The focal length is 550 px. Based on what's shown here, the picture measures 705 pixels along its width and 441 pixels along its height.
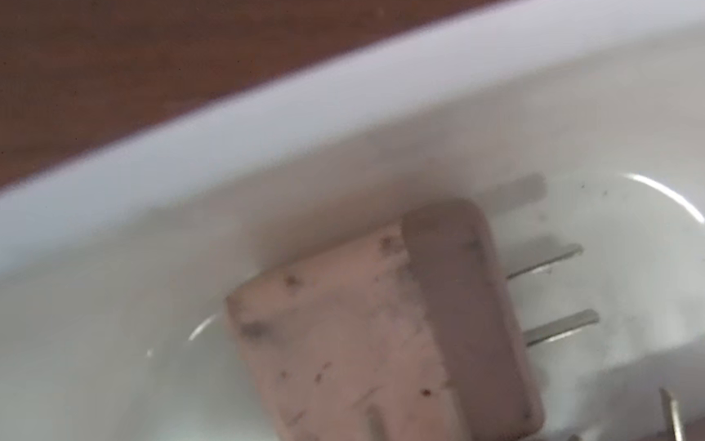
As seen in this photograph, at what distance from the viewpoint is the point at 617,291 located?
0.344 feet

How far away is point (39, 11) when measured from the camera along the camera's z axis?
11.7cm

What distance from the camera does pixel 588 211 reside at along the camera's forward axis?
103mm

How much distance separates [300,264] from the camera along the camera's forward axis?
92 millimetres

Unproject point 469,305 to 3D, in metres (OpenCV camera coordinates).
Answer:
(0.019, 0.013, 0.086)

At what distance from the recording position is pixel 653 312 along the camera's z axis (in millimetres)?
105

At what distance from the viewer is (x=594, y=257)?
104mm

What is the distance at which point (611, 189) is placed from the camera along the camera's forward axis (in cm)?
10.2

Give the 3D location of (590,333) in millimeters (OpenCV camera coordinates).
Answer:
(50, 22, 107)

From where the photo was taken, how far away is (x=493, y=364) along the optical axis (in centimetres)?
8.5

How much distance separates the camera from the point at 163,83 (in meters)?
0.116

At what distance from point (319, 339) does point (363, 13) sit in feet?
0.187

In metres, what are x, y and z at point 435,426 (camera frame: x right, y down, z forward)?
(0.014, 0.032, 0.087)
